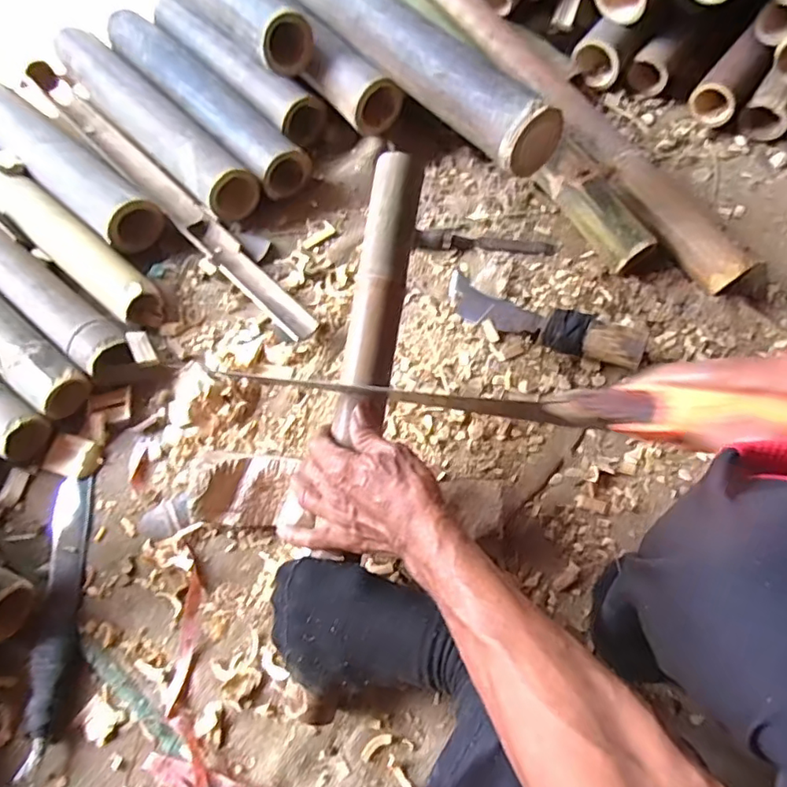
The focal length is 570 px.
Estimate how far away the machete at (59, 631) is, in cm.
55.1
